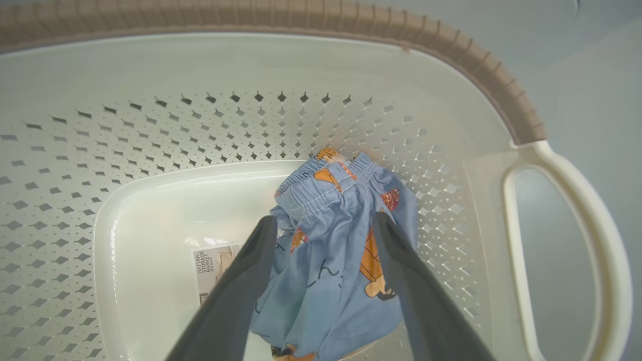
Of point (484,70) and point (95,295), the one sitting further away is point (95,295).
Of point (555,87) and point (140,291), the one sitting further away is point (555,87).
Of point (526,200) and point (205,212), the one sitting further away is point (526,200).
